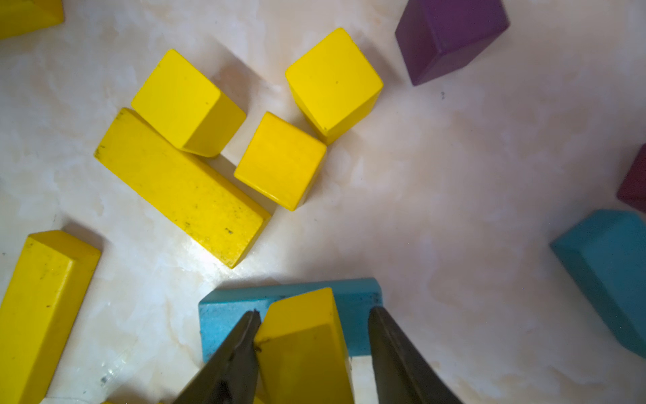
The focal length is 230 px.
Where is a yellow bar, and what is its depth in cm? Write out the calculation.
Pixel: (301, 351)
Edge pixels: (258, 362), (345, 344)
Apparent span = √((345 - 258)² + (362 - 344)²) = 89 px
True span ≈ 3.1 cm
Distance from the camera = focal length × true span / apparent span = 230 × 3.1 / 89 = 8.0 cm
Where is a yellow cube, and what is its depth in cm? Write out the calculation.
Pixel: (180, 103)
Edge pixels: (163, 136), (211, 82)
Apparent span = √((211 - 163)² + (136 - 82)²) = 72 px
True span ≈ 3.0 cm
Distance from the camera = focal length × true span / apparent span = 230 × 3.0 / 72 = 9.6 cm
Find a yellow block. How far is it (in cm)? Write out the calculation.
Pixel: (173, 180)
Edge pixels: (108, 128), (252, 243)
Apparent span = √((252 - 108)² + (243 - 128)²) = 184 px
True span ≈ 9.1 cm
Distance from the camera = focal length × true span / apparent span = 230 × 9.1 / 184 = 11.4 cm
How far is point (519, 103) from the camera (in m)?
0.117
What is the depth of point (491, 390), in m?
0.118
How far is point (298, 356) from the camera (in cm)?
7.8
